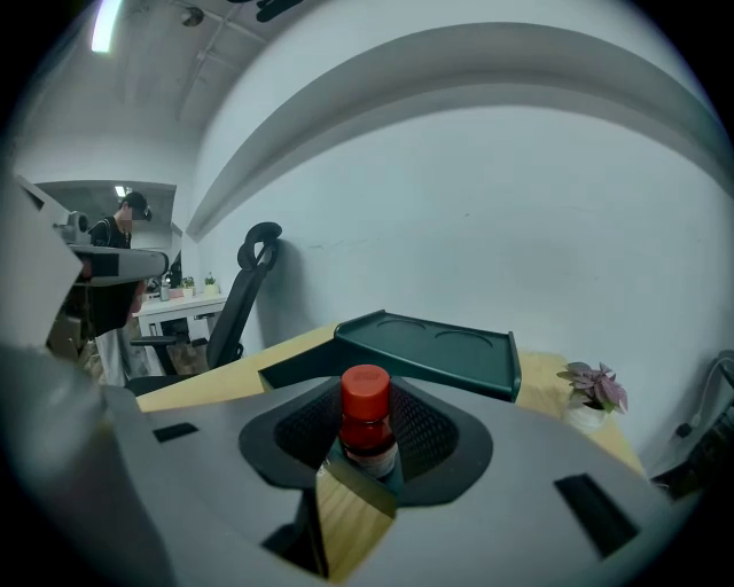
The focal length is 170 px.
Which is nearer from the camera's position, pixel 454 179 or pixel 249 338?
pixel 454 179

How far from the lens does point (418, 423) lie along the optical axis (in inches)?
2.96

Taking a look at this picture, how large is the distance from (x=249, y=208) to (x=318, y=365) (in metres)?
0.990

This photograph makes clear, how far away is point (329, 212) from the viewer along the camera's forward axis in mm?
520

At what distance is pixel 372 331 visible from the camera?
10.69 inches

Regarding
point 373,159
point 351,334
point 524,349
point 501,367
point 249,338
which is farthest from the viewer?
point 249,338

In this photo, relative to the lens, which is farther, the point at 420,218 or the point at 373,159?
the point at 373,159

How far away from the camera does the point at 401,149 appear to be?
38.2 cm

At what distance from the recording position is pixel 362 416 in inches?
3.77

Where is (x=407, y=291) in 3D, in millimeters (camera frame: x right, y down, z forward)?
(101, 0, 422)

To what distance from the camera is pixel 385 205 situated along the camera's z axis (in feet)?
1.393

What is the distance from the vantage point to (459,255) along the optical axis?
0.352 m

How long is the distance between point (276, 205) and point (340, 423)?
82.0 centimetres

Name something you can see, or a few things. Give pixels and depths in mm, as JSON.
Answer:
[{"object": "red-capped small bottle", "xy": [367, 423], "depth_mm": 97}]

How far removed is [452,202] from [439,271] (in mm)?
161

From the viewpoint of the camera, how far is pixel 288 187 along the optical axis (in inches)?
24.29

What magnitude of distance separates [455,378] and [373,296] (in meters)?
0.337

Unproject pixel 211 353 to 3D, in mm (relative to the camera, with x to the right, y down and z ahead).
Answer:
(-570, 228, 490)
